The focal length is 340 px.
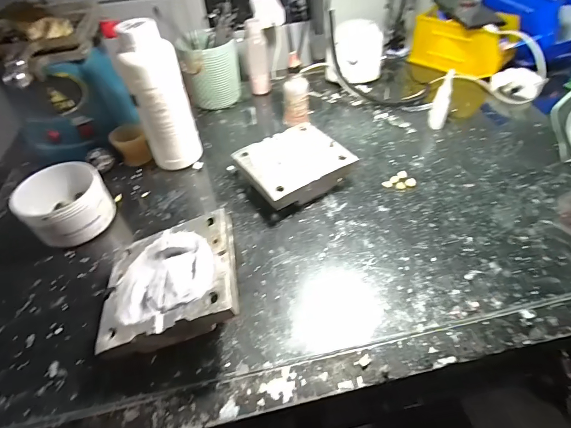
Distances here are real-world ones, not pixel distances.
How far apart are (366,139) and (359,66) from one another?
0.18m

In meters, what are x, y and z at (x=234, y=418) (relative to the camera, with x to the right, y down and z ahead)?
(-0.043, 0.171, 0.283)

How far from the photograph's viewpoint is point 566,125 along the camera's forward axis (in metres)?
0.44

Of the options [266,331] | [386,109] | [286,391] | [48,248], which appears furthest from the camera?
[386,109]

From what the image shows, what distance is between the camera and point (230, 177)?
49.0cm

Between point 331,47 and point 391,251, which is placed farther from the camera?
point 331,47

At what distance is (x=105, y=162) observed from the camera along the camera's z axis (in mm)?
492

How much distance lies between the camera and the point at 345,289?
35.8 centimetres

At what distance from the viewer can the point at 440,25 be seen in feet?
2.08

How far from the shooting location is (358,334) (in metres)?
0.33

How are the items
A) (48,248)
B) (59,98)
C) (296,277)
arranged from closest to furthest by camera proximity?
1. (296,277)
2. (48,248)
3. (59,98)

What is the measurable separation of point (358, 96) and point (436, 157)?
0.20 meters

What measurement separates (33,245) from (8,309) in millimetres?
86

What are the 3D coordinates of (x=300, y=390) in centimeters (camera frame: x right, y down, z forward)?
(1.3, 15.3, 29.2)

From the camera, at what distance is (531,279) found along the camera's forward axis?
355 mm

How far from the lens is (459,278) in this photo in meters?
0.36

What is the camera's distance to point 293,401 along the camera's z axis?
0.29 meters

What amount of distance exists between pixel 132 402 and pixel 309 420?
72.4 centimetres

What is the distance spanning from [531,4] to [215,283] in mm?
762

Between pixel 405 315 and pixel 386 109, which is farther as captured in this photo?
pixel 386 109

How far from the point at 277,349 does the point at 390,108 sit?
454 millimetres

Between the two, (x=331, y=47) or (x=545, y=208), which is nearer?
(x=545, y=208)

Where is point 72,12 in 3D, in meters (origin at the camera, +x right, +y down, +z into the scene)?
(-0.316, -0.300, 0.504)
